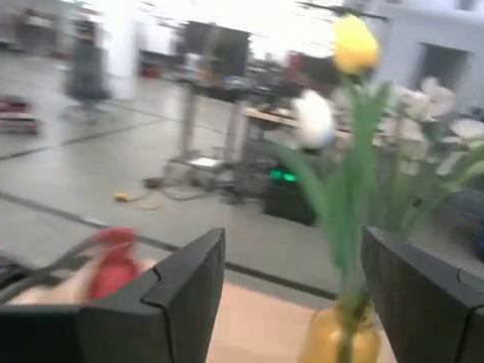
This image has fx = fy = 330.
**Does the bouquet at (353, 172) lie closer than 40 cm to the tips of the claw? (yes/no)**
yes

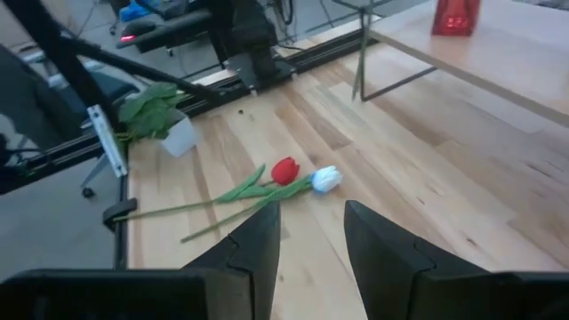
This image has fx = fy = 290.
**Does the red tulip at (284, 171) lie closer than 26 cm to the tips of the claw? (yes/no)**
no

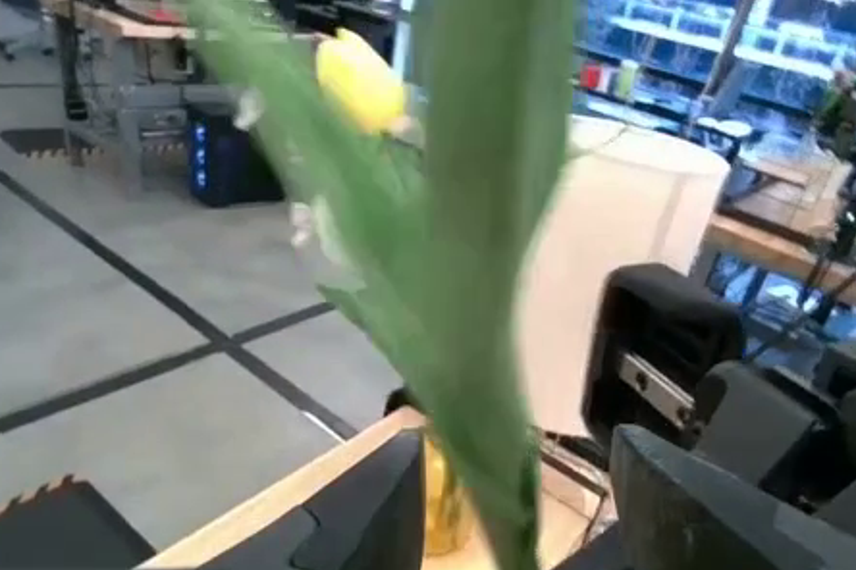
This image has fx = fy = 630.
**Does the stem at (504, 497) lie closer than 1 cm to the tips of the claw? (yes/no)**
no

